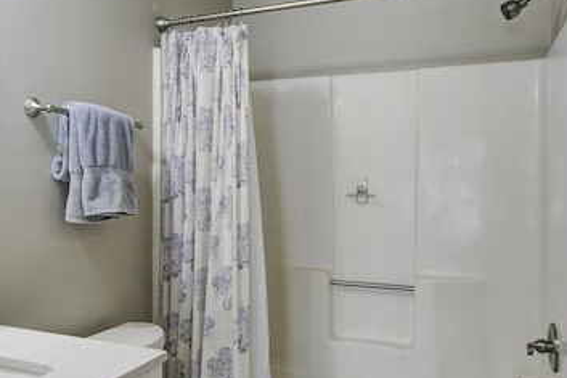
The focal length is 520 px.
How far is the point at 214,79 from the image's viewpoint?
2.04m

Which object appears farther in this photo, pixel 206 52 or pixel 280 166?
pixel 280 166

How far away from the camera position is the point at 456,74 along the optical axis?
2390 mm

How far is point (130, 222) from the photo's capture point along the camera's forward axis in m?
1.98

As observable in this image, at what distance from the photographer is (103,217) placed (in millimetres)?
1648

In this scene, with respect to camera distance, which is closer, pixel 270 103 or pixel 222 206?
pixel 222 206

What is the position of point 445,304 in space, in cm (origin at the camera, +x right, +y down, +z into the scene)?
(70, 51, 237)

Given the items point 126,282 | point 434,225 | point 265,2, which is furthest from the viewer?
point 265,2

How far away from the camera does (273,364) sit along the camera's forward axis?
258 cm

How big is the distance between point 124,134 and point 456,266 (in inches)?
61.1

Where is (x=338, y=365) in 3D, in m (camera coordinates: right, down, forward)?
(0.25, 0.83, 2.48)

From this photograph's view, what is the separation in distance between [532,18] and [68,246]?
2.20 m

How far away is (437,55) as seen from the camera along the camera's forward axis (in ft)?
8.44

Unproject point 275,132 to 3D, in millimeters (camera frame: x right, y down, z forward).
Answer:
(-48, -283, 2616)

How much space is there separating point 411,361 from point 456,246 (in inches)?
21.5

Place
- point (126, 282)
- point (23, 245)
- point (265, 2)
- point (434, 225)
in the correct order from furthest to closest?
point (265, 2) → point (434, 225) → point (126, 282) → point (23, 245)

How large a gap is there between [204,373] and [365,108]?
1.40 meters

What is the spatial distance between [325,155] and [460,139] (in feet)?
1.98

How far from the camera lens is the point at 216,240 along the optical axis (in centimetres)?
200

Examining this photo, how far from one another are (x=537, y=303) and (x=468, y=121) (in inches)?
31.9

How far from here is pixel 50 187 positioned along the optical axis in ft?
5.10

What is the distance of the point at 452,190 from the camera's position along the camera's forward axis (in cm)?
240

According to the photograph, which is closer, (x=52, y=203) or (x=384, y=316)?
(x=52, y=203)
